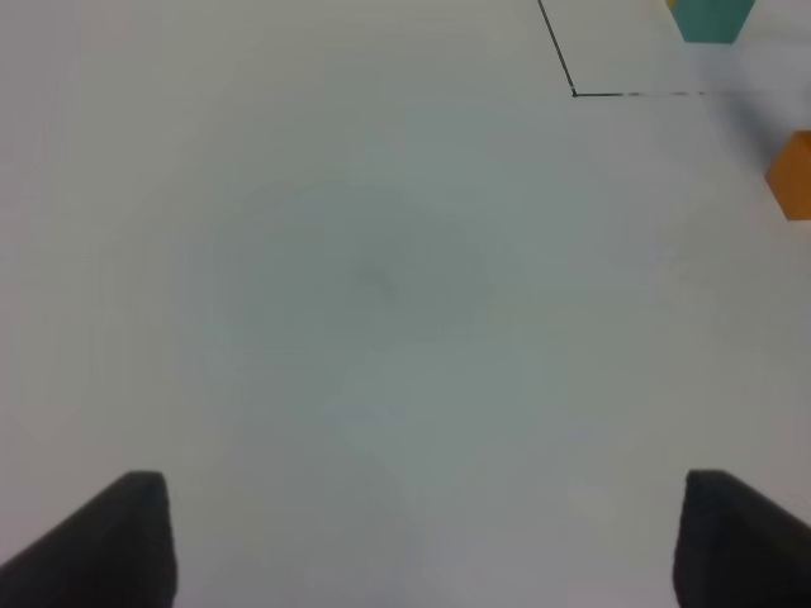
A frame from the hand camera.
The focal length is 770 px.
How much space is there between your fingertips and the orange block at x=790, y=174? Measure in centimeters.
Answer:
Approximately 44.0 centimeters.
